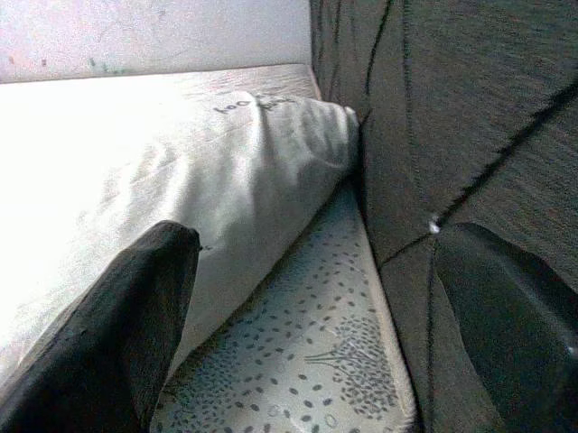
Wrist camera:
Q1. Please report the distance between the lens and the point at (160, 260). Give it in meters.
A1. 0.077 m

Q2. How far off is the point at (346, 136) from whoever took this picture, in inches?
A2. 21.8 in

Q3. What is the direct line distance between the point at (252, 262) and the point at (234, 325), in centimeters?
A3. 8.1 cm

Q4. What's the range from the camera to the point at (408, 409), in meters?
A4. 0.319 m

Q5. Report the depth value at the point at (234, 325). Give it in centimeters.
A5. 40.7 cm

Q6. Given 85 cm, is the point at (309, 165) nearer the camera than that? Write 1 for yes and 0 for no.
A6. 1

